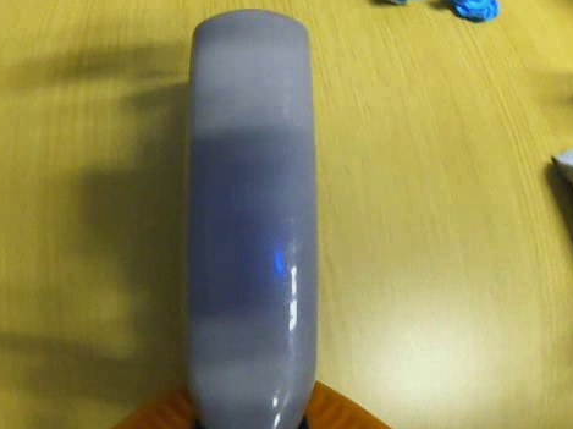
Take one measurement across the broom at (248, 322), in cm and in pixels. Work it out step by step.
Real span ≈ 3.6 cm
Edge pixels: (188, 322), (317, 322)
Span in the image = 317 - 188 = 129 px
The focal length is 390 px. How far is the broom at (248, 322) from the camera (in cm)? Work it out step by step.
Distance = focal length · real span / span in the image = 390 · 3.6 / 129 = 10.9 cm
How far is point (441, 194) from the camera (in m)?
0.174
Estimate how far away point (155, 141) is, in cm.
17.5
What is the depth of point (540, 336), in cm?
15.5
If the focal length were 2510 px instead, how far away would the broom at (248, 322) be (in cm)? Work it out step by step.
Distance = focal length · real span / span in the image = 2510 · 3.6 / 129 = 70.0 cm
